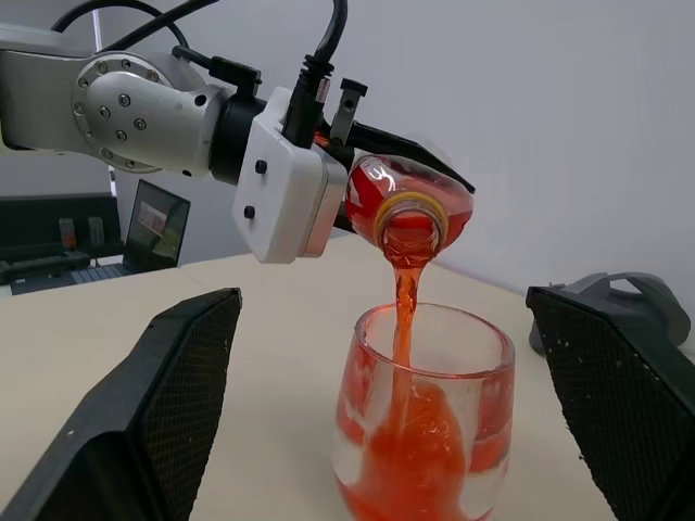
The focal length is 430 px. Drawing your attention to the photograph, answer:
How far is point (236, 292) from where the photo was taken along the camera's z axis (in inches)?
3.86

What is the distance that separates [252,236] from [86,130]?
0.114 meters

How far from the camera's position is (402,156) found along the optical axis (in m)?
0.205

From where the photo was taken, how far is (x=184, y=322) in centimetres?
7.3

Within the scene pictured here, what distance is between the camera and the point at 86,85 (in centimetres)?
20.8

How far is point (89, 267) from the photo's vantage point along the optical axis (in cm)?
94.2

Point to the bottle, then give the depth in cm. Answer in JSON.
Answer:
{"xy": [408, 205], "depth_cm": 17.8}

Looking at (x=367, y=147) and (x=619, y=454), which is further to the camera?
(x=367, y=147)

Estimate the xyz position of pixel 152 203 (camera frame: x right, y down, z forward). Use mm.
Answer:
(-409, -124, 918)

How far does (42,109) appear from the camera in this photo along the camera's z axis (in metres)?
0.209

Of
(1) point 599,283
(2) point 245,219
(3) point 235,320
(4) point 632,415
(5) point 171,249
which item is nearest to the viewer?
(4) point 632,415

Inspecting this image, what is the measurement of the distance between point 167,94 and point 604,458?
221 millimetres

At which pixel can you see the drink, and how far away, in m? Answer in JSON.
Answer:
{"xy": [404, 315], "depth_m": 0.196}

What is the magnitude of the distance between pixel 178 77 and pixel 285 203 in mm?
108

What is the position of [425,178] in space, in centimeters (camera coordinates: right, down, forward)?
(3.7, -3.7, 19.0)

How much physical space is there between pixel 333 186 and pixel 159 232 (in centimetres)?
84.7

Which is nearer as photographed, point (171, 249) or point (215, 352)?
point (215, 352)

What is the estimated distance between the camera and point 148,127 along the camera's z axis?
0.698 ft

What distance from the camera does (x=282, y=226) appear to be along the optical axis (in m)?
0.167
